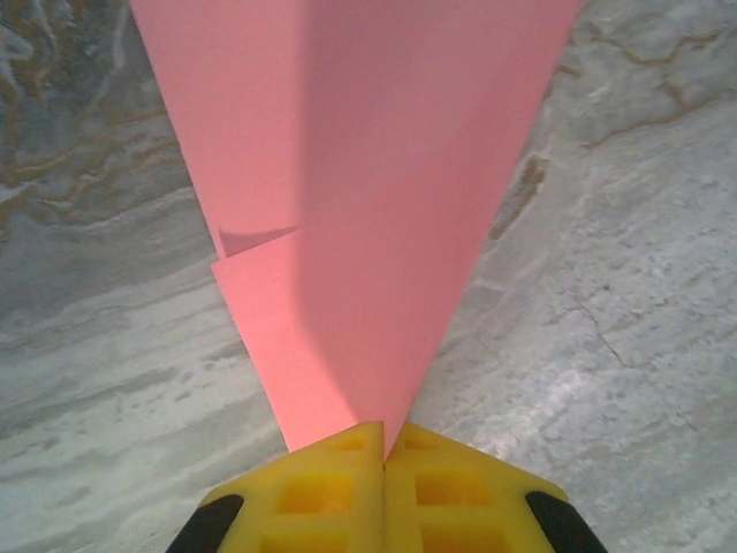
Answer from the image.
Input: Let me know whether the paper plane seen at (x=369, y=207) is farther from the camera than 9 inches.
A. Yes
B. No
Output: B
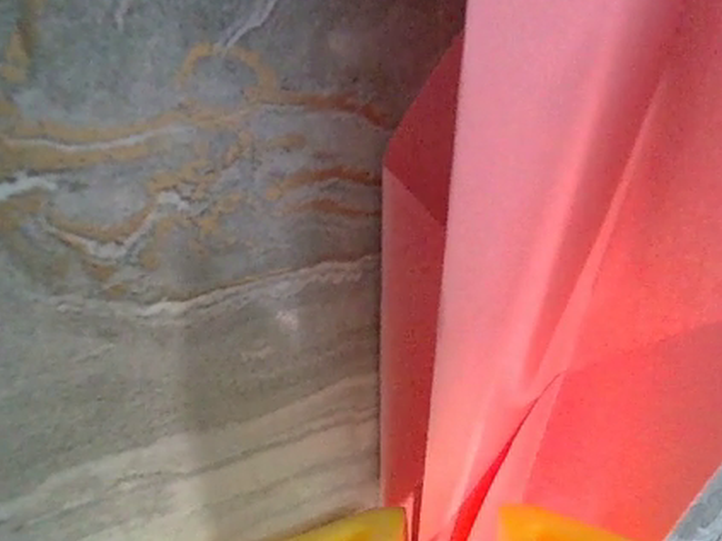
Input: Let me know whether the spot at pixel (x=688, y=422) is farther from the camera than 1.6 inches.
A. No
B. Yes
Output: B
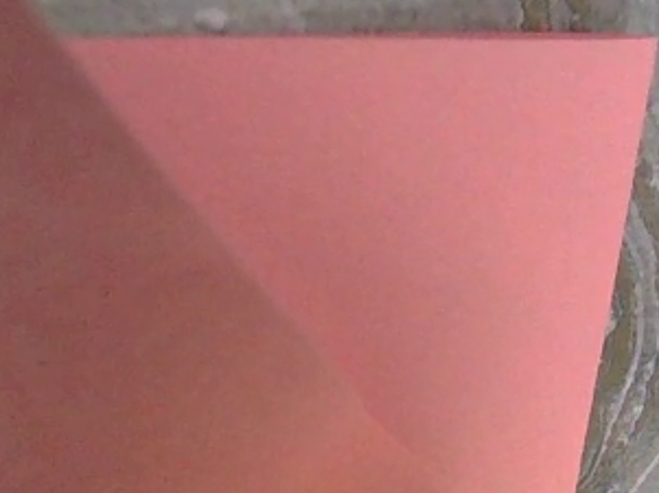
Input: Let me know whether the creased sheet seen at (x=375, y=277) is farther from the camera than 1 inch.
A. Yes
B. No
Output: A
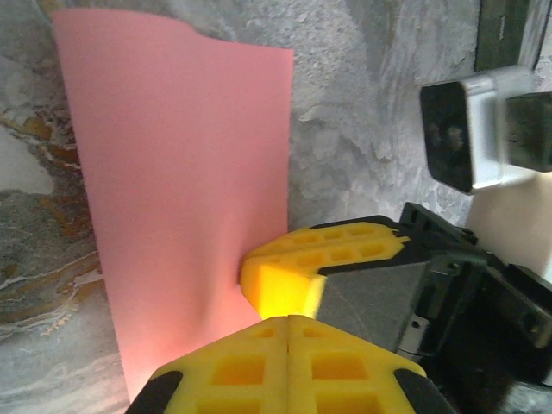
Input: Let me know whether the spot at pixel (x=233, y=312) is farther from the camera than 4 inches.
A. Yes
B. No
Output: A
